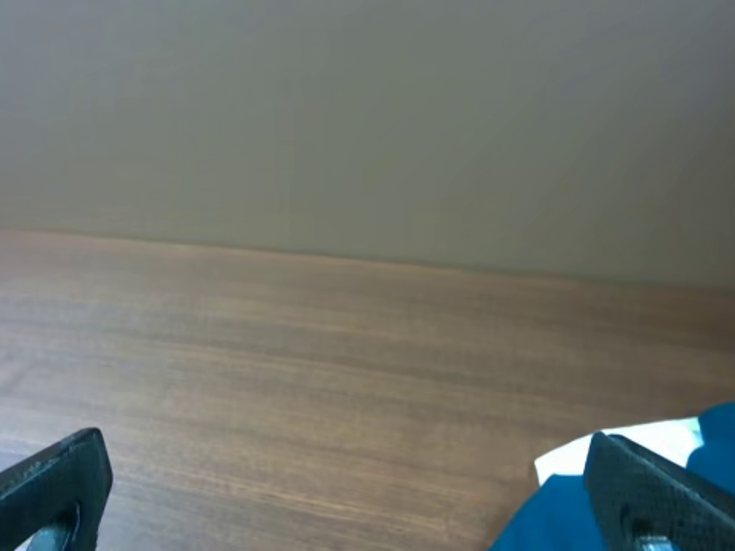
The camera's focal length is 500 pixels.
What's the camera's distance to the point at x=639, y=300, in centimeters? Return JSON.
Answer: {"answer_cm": 54.7}
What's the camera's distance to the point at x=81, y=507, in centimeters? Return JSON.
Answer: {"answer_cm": 8.4}
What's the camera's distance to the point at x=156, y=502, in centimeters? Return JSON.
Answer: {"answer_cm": 30.4}
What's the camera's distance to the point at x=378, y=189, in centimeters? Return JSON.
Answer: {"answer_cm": 59.7}
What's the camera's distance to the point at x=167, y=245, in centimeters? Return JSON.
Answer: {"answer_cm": 67.6}
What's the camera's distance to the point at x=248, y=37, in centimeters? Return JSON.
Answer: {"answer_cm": 54.6}
